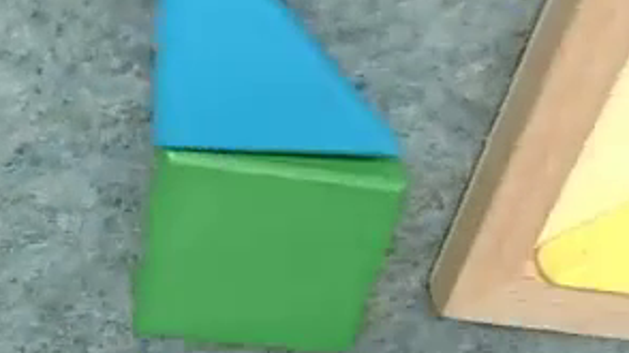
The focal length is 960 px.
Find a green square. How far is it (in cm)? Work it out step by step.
Pixel: (264, 247)
Edges: (147, 237), (383, 258)
Span in the image = √((383 − 147)² + (258 − 237)²) = 237 px
Actual span ≈ 3.5 cm
Depth = focal length × actual span / span in the image = 960 × 3.5 / 237 = 14.2 cm
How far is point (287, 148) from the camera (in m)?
0.13
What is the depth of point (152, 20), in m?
0.13
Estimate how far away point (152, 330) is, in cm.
15.1
